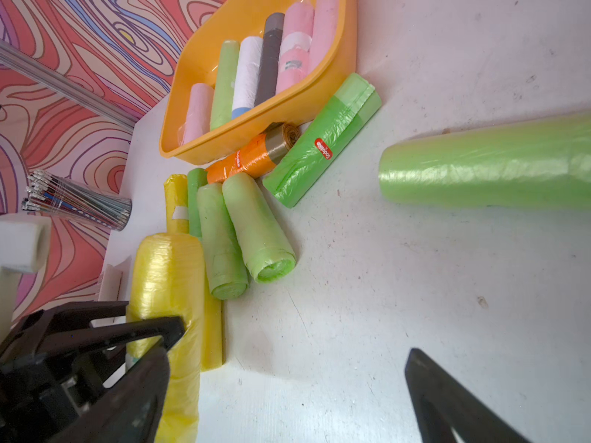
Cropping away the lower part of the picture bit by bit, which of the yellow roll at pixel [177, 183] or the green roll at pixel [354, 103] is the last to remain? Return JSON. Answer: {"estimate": "the green roll"}
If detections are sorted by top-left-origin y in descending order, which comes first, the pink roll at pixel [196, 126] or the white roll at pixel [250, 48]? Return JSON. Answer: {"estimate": "the pink roll"}
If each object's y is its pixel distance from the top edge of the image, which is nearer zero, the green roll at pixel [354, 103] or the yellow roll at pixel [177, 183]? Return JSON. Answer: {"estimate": "the green roll"}
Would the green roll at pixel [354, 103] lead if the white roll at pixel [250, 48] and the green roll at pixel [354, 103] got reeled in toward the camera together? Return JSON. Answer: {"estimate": "yes"}
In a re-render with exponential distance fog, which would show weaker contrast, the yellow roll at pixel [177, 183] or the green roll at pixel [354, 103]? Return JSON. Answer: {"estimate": "the yellow roll"}
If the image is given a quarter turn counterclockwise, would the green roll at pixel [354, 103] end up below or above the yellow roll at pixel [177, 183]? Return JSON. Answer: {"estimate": "above"}
